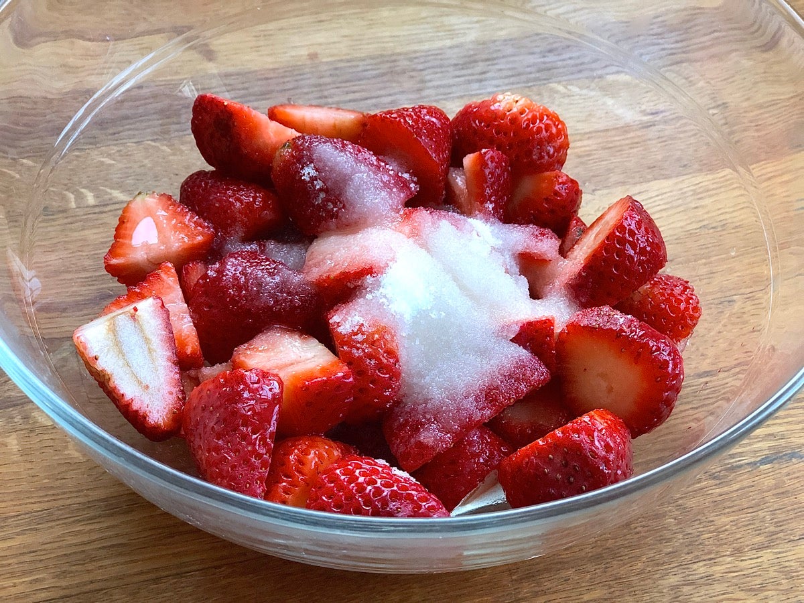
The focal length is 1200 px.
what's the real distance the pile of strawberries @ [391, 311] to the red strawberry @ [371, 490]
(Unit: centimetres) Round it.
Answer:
roughly 6 cm
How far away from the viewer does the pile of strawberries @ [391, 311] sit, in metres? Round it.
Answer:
Its depth is about 0.34 m.
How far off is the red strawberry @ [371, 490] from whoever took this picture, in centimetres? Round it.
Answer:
30 cm from the camera.
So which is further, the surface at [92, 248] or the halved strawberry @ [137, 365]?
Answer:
Farther: the surface at [92, 248]
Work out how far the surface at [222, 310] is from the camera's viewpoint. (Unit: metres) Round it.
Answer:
0.34 m.
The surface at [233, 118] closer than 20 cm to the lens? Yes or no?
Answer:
No
